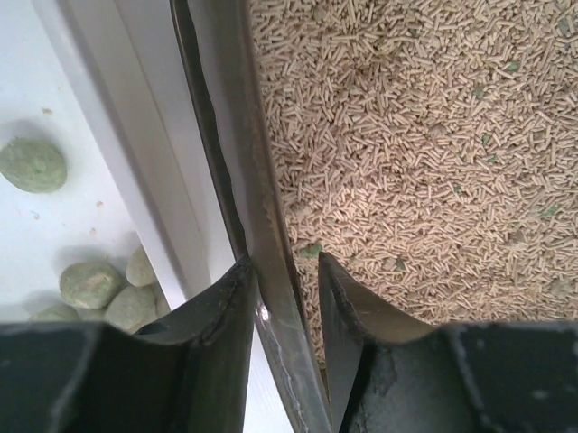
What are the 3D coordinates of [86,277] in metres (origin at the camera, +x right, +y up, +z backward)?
(-0.130, -0.038, -0.220)

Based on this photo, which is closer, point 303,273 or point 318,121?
point 318,121

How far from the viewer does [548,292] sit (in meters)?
0.197

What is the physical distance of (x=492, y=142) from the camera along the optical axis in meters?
0.163

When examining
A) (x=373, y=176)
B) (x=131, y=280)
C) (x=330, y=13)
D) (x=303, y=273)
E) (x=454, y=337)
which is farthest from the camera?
(x=131, y=280)

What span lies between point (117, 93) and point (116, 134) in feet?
0.063

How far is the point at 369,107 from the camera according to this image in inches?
6.26

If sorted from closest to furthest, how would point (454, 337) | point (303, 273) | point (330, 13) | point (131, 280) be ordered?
point (454, 337) < point (330, 13) < point (303, 273) < point (131, 280)

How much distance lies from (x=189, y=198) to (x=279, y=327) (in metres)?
0.105

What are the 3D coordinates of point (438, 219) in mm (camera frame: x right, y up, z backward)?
(75, -1, -180)

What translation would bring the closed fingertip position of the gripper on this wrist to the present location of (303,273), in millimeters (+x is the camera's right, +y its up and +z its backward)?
(9, -13, -44)

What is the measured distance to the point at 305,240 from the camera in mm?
183

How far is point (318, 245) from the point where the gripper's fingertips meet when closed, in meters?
0.040

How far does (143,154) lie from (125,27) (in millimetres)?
84

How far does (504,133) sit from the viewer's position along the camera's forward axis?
0.532 feet

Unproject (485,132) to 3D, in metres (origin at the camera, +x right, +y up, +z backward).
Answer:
(0.089, 0.039, -0.160)

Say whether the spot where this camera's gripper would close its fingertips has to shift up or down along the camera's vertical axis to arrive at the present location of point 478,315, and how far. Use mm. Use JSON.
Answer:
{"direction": "down", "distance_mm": 39}

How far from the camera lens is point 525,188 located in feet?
0.571

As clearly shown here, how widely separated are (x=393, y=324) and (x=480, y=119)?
124mm

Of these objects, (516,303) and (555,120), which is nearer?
(555,120)

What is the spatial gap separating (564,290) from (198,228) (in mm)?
213

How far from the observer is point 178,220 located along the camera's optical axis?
0.162 meters

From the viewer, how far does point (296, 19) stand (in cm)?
14.9

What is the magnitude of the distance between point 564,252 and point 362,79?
0.143 metres

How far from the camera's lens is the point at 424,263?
0.638 feet

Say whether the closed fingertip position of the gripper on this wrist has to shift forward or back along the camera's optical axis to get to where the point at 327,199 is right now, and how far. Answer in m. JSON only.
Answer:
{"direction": "forward", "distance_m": 0.023}
